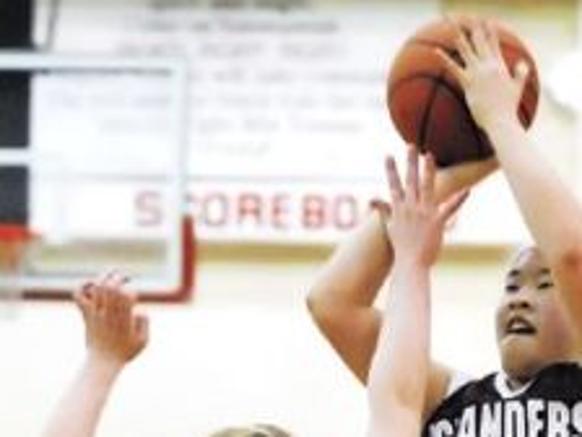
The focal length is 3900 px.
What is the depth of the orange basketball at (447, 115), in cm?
657.1
